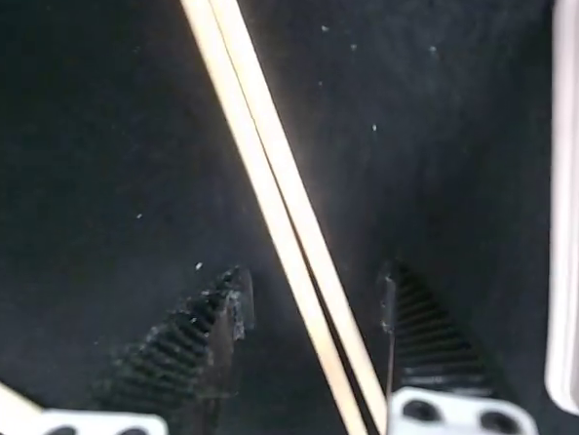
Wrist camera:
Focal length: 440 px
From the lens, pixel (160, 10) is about 95 millimeters away.
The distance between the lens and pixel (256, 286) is 126 millimeters.
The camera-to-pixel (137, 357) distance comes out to 92 millimeters.
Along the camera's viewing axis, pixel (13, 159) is 103 millimeters out.
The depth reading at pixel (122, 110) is 103 millimeters.
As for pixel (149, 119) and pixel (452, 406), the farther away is pixel (149, 119).
